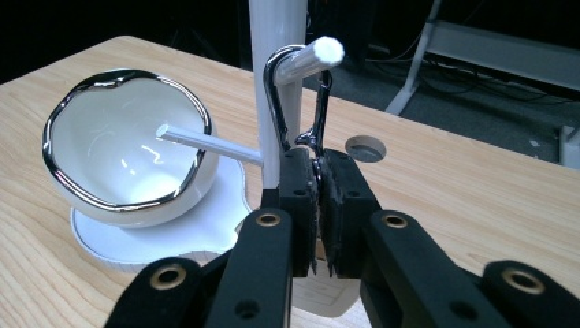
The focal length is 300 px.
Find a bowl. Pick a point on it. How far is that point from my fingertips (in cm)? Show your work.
Where the fingertips would meet: at (313, 181), depth ≈ 11.2 cm
Bowl: at (132, 178), depth ≈ 28.5 cm
Forward = object depth - fingertip depth = 28.5 - 11.2 = 17.3 cm
Right of the fingertips ≈ -16.0 cm
Down from the fingertips ≈ 0.8 cm
Distance = √(forward² + right² + down²) = √(17.3² + (-16.0)² + 0.8²) = 23.6 cm
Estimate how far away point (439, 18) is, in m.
1.360
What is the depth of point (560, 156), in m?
1.266
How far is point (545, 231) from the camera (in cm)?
28.3
